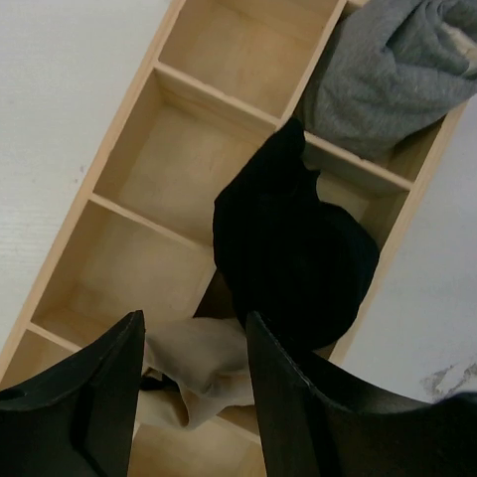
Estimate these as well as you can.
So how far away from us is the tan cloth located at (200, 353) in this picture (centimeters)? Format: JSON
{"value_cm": 14.8}
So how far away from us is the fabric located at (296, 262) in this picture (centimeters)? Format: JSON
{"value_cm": 15.9}
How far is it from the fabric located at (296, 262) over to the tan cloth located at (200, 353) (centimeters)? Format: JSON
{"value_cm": 5.3}
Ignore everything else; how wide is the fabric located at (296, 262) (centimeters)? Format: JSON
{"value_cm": 6.0}
